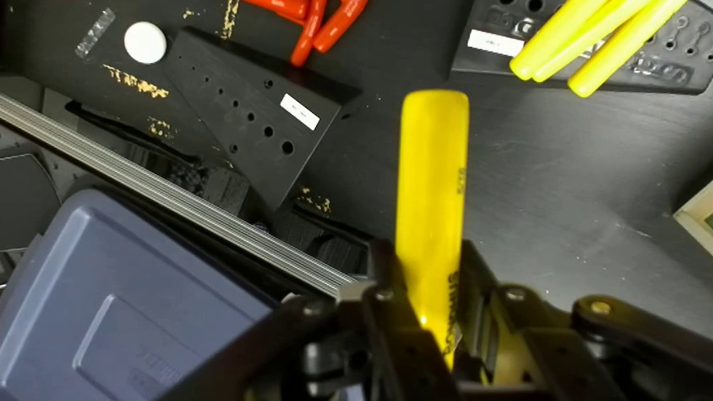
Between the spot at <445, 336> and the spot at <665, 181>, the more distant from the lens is the spot at <665, 181>.
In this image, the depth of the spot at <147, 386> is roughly forty-six centimetres.
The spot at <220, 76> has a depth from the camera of forty-nine centimetres.
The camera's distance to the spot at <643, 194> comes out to forty-five centimetres.
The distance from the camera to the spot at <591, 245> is forty-seven centimetres.
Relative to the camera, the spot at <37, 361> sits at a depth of forty-eight centimetres.
